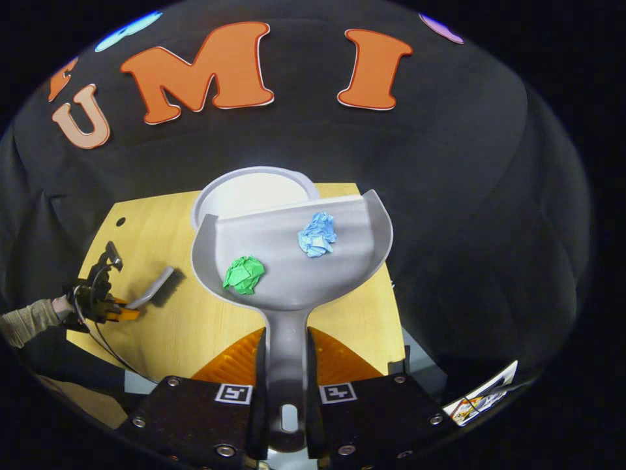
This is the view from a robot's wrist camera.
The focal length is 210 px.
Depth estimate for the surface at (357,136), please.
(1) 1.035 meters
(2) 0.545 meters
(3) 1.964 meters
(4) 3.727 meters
2

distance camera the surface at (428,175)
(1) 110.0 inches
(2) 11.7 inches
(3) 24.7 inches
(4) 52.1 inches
3

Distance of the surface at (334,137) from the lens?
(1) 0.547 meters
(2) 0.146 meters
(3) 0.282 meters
1

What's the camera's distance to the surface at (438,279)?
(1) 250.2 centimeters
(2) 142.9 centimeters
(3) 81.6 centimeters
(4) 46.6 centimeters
3

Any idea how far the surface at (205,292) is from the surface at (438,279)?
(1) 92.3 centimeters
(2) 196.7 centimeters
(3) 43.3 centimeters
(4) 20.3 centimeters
1

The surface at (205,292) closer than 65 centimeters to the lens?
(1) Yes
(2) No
1

